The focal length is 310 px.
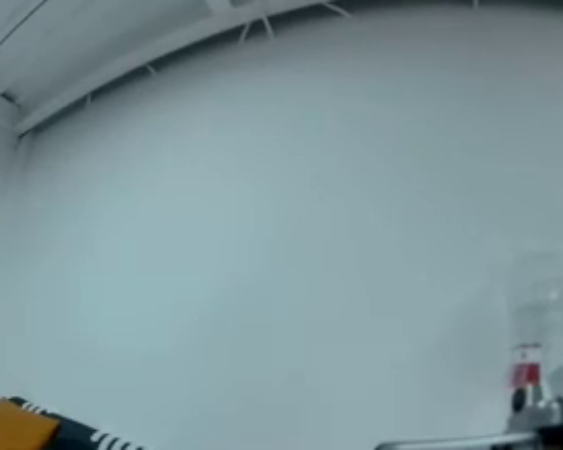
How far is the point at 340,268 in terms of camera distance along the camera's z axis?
1081mm

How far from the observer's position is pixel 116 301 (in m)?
1.196

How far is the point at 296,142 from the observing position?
1.350 metres

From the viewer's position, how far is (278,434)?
33.62 inches

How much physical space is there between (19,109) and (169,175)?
1.735 m

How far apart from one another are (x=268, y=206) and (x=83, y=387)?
3.664ft

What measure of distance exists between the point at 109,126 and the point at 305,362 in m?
1.705

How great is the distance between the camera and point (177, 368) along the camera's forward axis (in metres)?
1.006

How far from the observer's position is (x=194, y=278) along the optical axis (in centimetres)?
116.8

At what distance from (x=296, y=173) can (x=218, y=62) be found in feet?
2.892

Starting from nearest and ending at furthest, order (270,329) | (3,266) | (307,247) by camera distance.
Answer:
1. (270,329)
2. (307,247)
3. (3,266)

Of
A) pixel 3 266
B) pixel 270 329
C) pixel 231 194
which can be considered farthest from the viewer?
pixel 3 266

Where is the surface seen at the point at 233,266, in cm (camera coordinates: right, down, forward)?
(-17.2, 14.7, 116.0)

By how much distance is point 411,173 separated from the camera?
1.186 m

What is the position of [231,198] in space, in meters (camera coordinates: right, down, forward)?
(-0.196, -0.111, 1.298)

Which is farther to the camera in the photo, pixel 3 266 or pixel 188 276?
pixel 3 266

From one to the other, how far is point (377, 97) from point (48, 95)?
2.141 meters

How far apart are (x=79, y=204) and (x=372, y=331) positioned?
1.566 meters

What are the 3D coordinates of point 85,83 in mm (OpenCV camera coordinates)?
(-1111, -985, 1734)

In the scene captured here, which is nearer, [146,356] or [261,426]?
[261,426]

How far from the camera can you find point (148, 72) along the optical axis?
6.125 ft

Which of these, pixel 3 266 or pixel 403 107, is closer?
pixel 403 107

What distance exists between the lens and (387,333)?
0.959m
